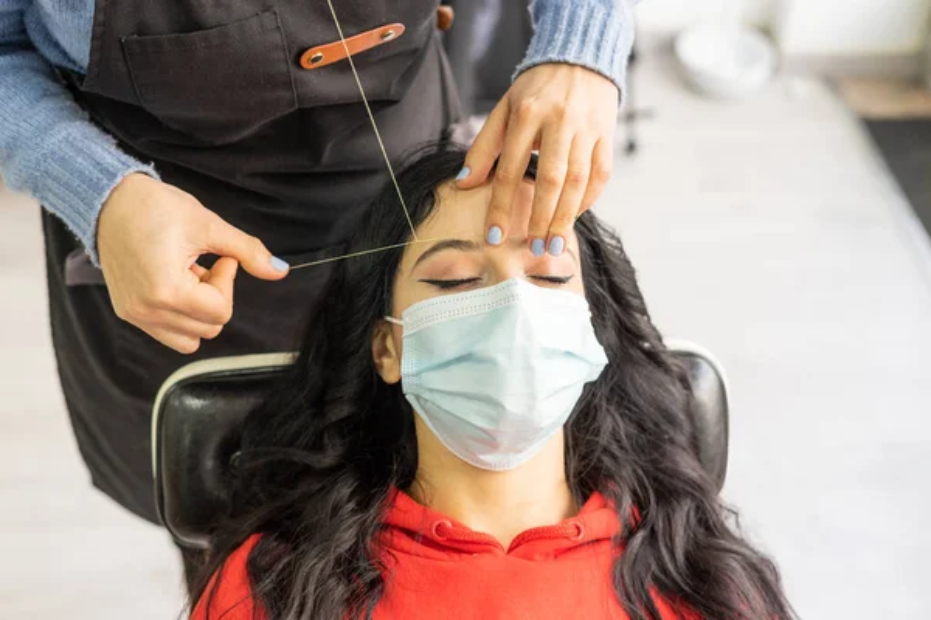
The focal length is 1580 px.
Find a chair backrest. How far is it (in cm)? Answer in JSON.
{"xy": [241, 388], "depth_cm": 123.8}
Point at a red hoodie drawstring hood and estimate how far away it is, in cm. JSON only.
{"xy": [464, 540], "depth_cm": 115.4}
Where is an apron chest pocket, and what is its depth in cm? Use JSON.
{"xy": [214, 78], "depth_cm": 108.7}
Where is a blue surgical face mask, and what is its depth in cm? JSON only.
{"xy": [498, 368], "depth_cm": 108.8}
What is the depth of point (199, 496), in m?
1.238
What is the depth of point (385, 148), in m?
1.220
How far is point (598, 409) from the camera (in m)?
1.265
